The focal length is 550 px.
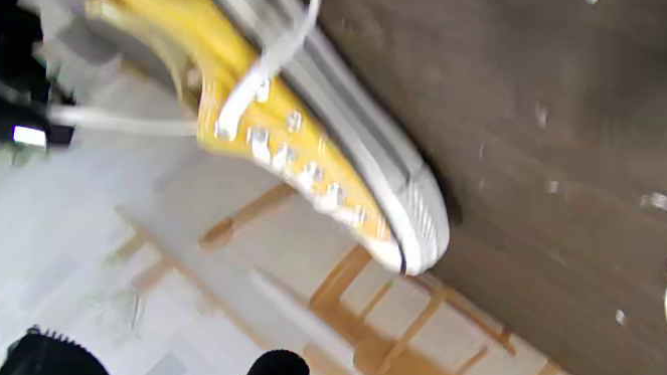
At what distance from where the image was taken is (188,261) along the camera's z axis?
1.950ft

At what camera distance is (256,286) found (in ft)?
1.821

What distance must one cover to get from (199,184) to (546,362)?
42.4cm

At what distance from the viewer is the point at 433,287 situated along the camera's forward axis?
0.496m

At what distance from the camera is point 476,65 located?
20.1 centimetres

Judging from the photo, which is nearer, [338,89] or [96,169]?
[338,89]

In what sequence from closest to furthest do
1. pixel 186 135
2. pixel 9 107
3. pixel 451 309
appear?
pixel 9 107, pixel 451 309, pixel 186 135

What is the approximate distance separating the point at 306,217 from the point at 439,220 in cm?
29.0

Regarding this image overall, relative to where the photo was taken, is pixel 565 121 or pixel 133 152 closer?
pixel 565 121

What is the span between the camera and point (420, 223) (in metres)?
0.306

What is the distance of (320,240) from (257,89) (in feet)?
1.065

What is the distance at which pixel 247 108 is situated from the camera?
10.81 inches

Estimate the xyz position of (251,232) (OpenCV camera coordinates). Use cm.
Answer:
(-9.0, 5.1, 59.5)

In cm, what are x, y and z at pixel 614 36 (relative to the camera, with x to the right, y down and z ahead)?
(7.1, -3.7, 14.8)

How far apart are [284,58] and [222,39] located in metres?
0.027

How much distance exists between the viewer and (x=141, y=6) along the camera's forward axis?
24.1 centimetres

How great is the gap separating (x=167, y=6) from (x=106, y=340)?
0.442 metres

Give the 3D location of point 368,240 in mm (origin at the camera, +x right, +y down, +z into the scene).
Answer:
(21, 33, 328)

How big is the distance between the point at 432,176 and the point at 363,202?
0.040 m

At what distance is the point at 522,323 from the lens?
1.336 feet

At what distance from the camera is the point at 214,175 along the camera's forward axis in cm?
65.7

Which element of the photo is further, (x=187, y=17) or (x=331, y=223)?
(x=331, y=223)

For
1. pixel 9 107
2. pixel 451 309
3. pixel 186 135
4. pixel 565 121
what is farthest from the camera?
pixel 186 135
